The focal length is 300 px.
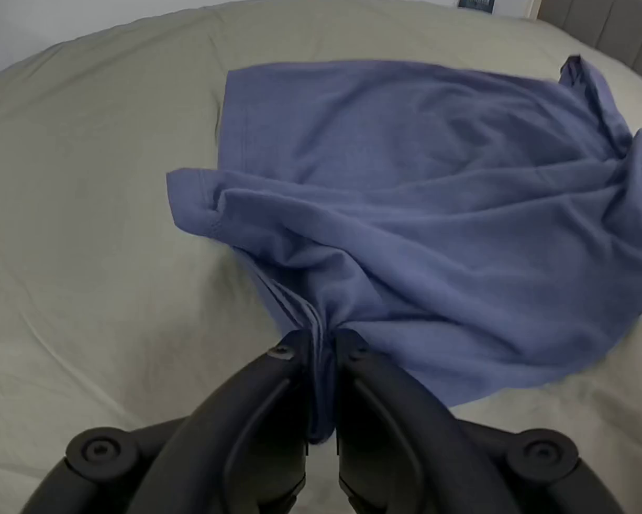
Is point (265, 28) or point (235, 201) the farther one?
point (265, 28)

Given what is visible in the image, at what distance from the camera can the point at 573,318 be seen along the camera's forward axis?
5.36 inches

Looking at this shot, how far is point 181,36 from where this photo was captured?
1.183ft

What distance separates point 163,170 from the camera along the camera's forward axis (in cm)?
18.8

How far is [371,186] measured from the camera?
0.185 meters

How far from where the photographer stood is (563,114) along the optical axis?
24.3 cm

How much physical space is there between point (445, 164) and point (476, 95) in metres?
0.125

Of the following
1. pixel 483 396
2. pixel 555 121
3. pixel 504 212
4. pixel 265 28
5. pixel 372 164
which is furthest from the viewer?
pixel 265 28

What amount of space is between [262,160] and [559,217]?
0.696ft

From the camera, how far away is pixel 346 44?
0.332 metres

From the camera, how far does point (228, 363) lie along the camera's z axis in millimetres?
130

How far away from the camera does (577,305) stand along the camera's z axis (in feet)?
0.460

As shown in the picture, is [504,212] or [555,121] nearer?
[504,212]

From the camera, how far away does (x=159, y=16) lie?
503mm

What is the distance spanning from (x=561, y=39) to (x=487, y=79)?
783 millimetres

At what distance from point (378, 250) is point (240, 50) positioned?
0.340m

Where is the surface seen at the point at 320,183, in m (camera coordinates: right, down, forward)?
(0.000, -0.047, 0.185)

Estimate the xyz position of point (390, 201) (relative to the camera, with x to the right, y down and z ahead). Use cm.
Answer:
(4.3, -3.3, 17.7)

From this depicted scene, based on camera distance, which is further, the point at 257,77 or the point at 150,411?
the point at 257,77

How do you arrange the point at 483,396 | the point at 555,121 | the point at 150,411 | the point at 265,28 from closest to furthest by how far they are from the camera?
the point at 150,411 → the point at 483,396 → the point at 555,121 → the point at 265,28

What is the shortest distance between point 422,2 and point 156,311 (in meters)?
1.012

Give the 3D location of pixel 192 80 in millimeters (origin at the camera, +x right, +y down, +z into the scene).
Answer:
(-141, -185, 262)

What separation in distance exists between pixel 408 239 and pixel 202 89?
24.7 cm
